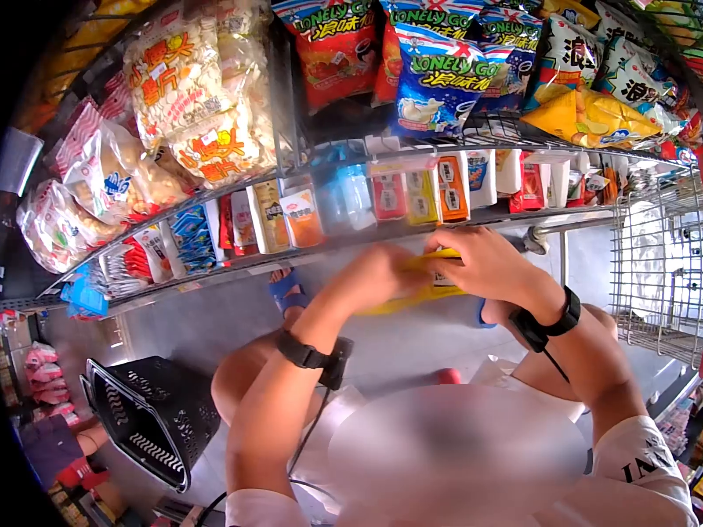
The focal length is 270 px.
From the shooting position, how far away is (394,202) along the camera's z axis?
23.58 inches

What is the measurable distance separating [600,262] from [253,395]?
46.21 inches

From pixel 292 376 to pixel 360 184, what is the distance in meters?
0.408

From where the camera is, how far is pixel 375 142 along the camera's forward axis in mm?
540

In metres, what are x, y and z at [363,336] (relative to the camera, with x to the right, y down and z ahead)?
(0.034, 0.219, 0.791)

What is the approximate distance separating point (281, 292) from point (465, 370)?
626 mm

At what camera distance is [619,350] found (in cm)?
20.5

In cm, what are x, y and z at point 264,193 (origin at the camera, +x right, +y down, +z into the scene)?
(-21.2, -16.6, 61.1)

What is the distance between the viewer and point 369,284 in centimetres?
30.8

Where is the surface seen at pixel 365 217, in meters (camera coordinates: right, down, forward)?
(0.028, -0.099, 0.581)

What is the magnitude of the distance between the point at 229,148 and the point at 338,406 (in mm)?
426

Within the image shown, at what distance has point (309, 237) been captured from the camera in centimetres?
63.0

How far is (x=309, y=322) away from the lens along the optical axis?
11.32 inches

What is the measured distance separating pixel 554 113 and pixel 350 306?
454mm

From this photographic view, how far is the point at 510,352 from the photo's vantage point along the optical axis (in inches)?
28.79

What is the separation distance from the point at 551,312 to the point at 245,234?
0.635 m

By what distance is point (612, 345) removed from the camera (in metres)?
0.213

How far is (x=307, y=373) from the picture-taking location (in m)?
0.288
